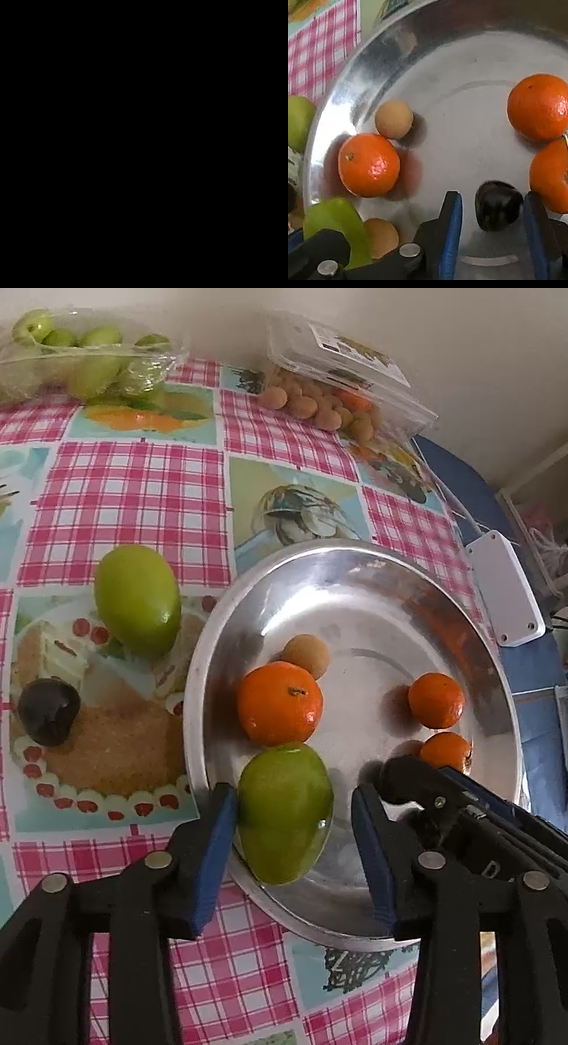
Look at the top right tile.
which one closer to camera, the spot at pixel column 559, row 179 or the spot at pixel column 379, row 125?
spot at pixel column 559, row 179
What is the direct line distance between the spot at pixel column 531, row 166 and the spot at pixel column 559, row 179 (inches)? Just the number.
0.7
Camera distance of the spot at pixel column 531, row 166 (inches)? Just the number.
4.9
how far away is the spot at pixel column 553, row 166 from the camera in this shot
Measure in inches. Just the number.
4.4
